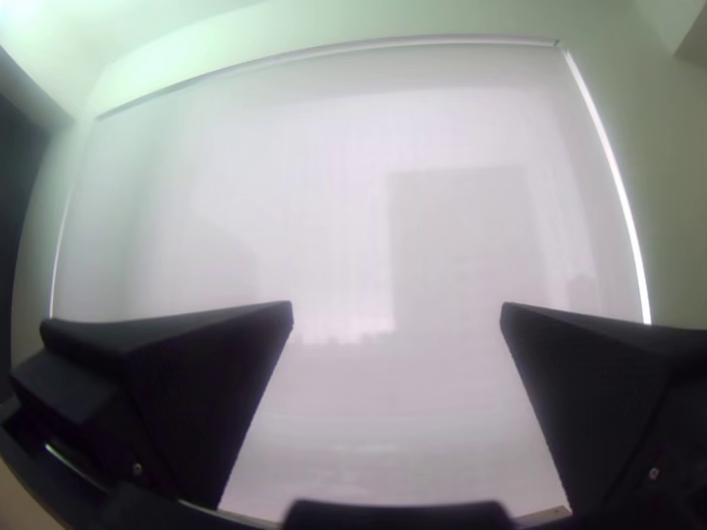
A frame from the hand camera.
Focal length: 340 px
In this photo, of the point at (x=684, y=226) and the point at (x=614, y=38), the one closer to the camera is the point at (x=684, y=226).
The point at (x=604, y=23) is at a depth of 0.756 metres.
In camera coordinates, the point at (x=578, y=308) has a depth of 0.614 metres.
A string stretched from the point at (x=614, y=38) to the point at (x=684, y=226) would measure 0.751 metres.
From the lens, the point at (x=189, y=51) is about 1.031 metres away.
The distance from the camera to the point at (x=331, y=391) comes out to 0.675 metres.
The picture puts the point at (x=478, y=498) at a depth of 0.554 metres.
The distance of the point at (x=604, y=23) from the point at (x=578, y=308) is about 1.120 metres.
